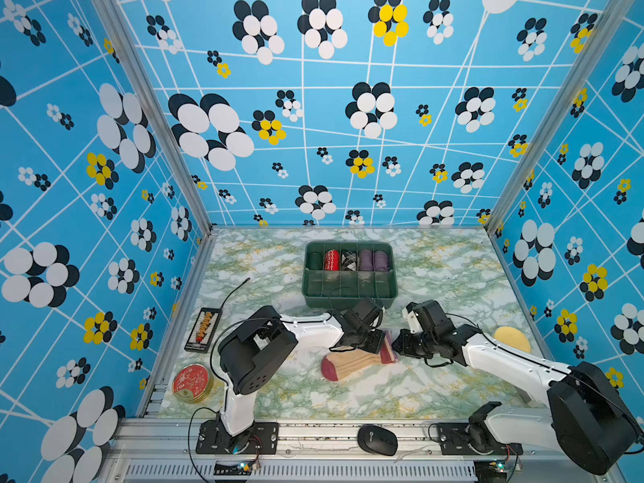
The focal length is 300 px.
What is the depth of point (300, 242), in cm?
117.9
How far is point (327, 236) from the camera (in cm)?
120.7
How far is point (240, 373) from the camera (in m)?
0.483
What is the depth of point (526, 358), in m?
0.512
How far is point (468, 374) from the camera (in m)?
0.852
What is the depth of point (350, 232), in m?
1.209
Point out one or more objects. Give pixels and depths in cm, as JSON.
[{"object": "green plastic organizer tray", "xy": [366, 289], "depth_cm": 104.4}, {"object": "dark green rolled sock", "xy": [315, 259], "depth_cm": 105.7}, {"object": "red rolled sock", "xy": [332, 257], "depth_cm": 105.4}, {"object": "black computer mouse", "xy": [375, 438], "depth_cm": 72.9}, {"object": "black white argyle rolled sock", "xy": [348, 258], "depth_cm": 104.0}, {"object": "aluminium front rail", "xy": [306, 449], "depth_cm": 73.7}]
